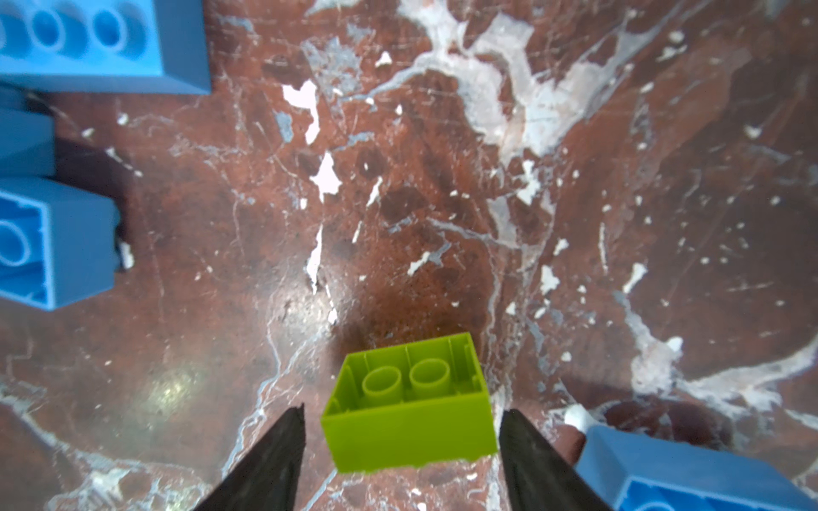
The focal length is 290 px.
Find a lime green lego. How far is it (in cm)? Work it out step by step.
Position in the image: (407, 412)
Endpoints: (321, 423), (488, 393)
Size in the image = √((488 − 321)² + (423 − 393)²) = 170 px
Actual size ≈ 4.6 cm
Depth = focal length × actual size / size in the image = 290 × 4.6 / 170 = 7.8 cm
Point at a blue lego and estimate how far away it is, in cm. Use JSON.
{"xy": [58, 222], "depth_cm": 8.4}
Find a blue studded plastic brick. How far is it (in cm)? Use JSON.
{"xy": [643, 472], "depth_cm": 8.9}
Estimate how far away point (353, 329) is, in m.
0.109
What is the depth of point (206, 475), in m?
0.132
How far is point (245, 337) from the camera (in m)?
0.114
